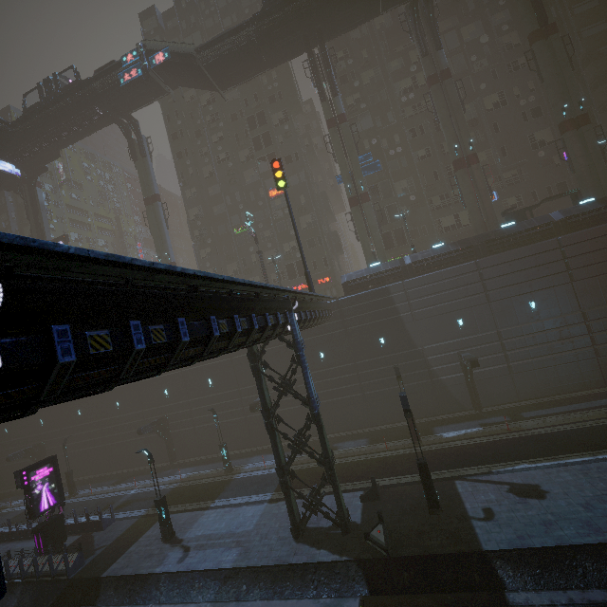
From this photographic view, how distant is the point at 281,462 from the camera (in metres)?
15.7

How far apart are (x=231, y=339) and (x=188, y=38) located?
54222mm

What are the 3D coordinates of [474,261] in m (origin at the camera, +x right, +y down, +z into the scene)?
(14.27, -3.52, 25.30)

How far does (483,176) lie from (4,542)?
51.2 m

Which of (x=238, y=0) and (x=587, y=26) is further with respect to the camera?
(x=238, y=0)

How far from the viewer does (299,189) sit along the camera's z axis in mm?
40875

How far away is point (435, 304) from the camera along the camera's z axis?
85.8 ft

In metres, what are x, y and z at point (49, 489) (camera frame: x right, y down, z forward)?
(-17.16, 12.61, 20.53)

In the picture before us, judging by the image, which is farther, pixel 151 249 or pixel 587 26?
pixel 151 249

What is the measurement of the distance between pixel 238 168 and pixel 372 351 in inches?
1250

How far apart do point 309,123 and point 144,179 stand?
91.2 feet

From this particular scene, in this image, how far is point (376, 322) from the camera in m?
27.2

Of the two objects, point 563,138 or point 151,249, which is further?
point 151,249

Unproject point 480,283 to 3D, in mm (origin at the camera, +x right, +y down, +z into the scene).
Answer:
(14680, -1692, 25188)

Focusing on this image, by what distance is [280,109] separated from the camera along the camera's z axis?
1639 inches

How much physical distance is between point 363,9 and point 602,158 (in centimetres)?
2588

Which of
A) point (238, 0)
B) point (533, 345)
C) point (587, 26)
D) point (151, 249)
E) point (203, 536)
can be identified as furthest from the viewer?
point (151, 249)

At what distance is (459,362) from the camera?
2553 cm

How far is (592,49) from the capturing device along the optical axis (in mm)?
34719

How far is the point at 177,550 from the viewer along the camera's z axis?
55.8 feet

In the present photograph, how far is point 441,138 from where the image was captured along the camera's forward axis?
119 feet

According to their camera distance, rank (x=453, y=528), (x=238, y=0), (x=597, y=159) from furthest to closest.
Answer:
(x=238, y=0) → (x=597, y=159) → (x=453, y=528)

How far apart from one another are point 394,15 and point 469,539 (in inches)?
2062
